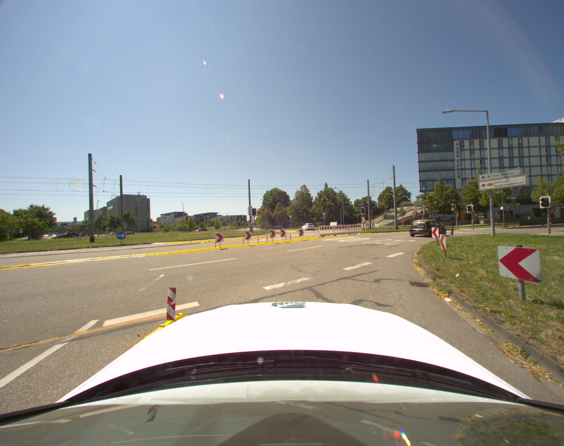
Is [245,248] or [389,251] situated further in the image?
[245,248]

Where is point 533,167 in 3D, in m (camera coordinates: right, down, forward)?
(74.42, -15.97, 63.40)

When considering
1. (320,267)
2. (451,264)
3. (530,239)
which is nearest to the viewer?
(451,264)

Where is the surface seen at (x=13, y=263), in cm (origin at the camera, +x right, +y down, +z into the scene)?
(-1223, 185, 948)

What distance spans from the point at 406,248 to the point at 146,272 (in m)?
11.2

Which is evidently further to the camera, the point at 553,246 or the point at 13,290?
the point at 553,246

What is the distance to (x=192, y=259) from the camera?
8.69 m

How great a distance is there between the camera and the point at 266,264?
750cm

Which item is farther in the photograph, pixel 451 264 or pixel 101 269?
pixel 101 269

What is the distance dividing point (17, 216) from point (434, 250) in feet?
352

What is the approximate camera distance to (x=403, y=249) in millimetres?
10422

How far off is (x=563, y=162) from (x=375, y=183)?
3065 inches

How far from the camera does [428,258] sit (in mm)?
7002

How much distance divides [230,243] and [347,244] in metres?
8.18

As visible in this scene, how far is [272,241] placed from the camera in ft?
51.0

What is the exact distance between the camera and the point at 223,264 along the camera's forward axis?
787 centimetres

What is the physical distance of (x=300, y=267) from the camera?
273 inches

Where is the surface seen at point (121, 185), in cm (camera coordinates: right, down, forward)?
(-2267, -492, 2904)

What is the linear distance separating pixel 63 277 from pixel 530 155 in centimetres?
10074

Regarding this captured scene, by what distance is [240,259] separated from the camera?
8.64m

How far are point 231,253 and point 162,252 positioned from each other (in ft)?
12.3

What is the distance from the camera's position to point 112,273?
6.76 metres

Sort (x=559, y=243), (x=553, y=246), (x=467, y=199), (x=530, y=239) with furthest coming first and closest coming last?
1. (x=467, y=199)
2. (x=530, y=239)
3. (x=559, y=243)
4. (x=553, y=246)
